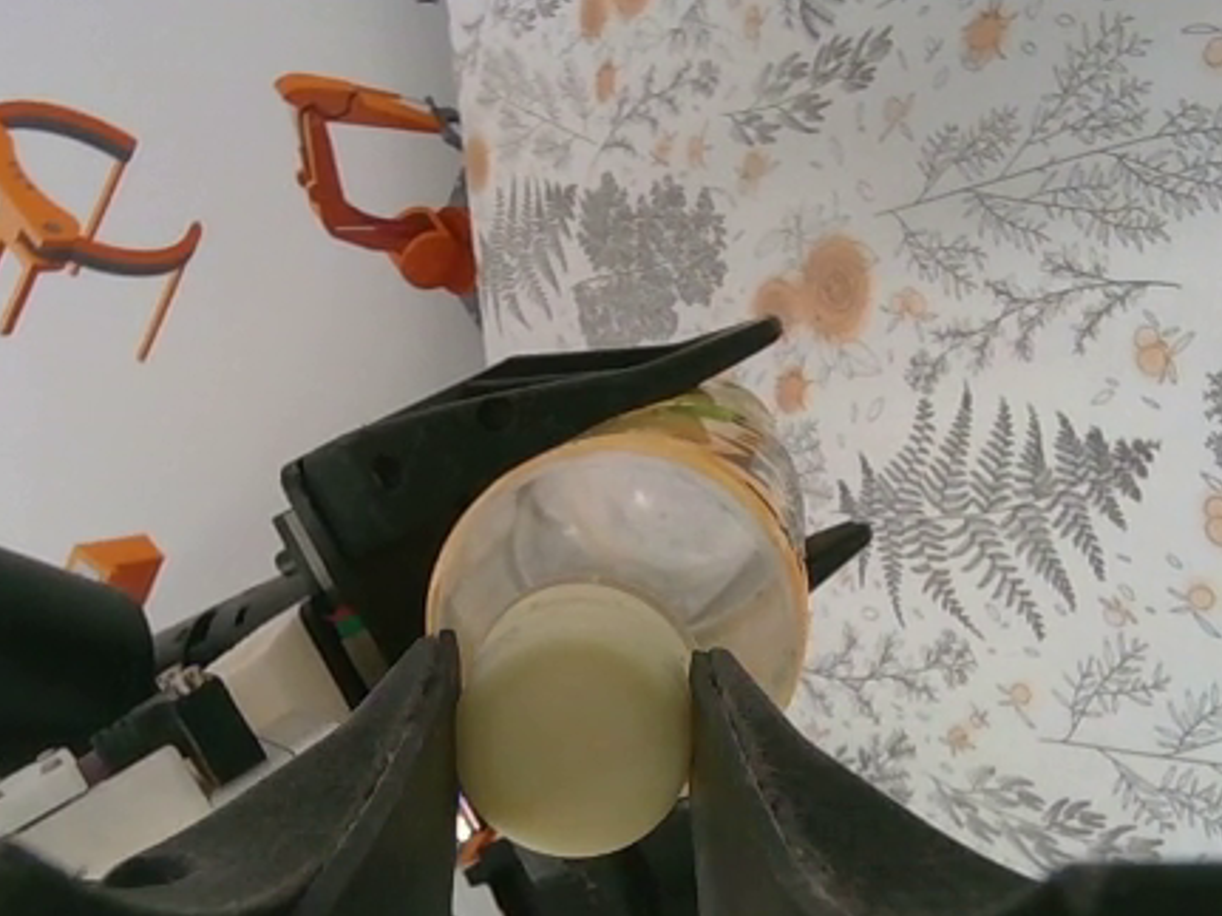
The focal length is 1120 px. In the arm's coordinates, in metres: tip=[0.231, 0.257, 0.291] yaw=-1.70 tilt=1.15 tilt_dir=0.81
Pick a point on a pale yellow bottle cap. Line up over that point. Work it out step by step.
Pale yellow bottle cap: pixel (576, 721)
Where the gripper would land: (766, 620)
Gap right in the picture: about 0.011 m, after correcting for the viewing angle (in raw pixels, the point is left of the landing spot)
Gap up in the picture: about -0.002 m
Picture right, in the arm's axes = (cos(yaw), sin(yaw)) = (cos(-1.70), sin(-1.70)) = (-0.129, -0.992)
Picture up, in the arm's axes = (-sin(yaw), cos(yaw)) = (0.992, -0.129)
Move = gap right * picture right + gap up * picture up = 0.011 * (-0.129, -0.992) + (-0.002) * (0.992, -0.129) = (-0.003, -0.011) m
Goal = tip + move = (0.231, 0.257) + (-0.003, -0.011) = (0.228, 0.246) m
Distance to move = sqrt((-0.003)^2 + (-0.011)^2) = 0.011 m
Lined up already (within 0.02 m)? 0.011 < 0.02, so yes
